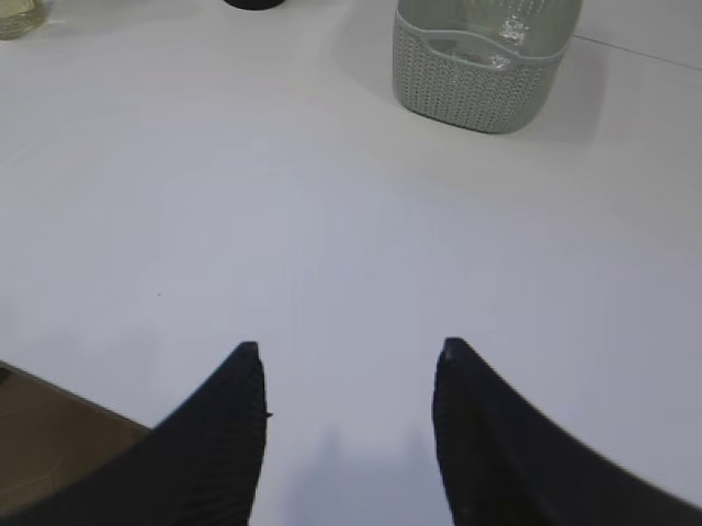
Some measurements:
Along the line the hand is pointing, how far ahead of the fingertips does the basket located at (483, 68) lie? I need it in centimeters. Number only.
36.3
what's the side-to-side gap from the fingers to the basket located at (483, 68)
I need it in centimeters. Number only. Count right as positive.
11.8
